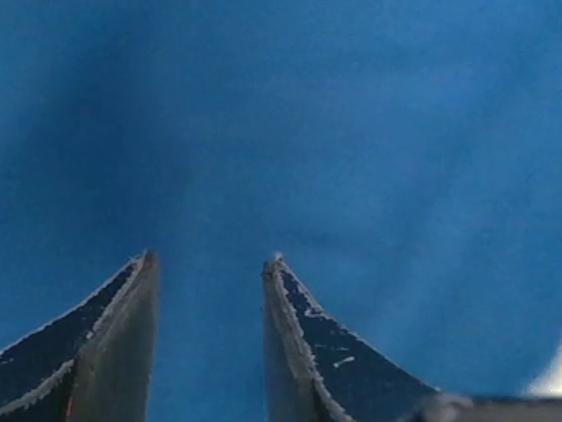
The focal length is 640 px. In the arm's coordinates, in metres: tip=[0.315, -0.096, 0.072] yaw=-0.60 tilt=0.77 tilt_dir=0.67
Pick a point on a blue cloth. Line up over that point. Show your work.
Blue cloth: pixel (394, 44)
Spot straight below the gripper: (167, 225)
Offset right in the picture ≈ 0.078 m
Offset up in the picture ≈ 0.059 m
Picture right, in the arm's axes = (cos(yaw), sin(yaw)) = (cos(-0.60), sin(-0.60)) = (0.825, -0.565)
Picture up, in the arm's axes = (-sin(yaw), cos(yaw)) = (0.565, 0.825)
Move = offset right · picture right + offset up · picture up = 0.078 · (0.825, -0.565) + 0.059 · (0.565, 0.825) = (0.098, 0.005) m
Goal = tip + move = (0.315, -0.096) + (0.098, 0.005) = (0.413, -0.091) m
Length of the move = √(0.098² + 0.005²) = 0.098 m
Lined up before the move (within 0.02 m)? 0.098 ≥ 0.02, so no
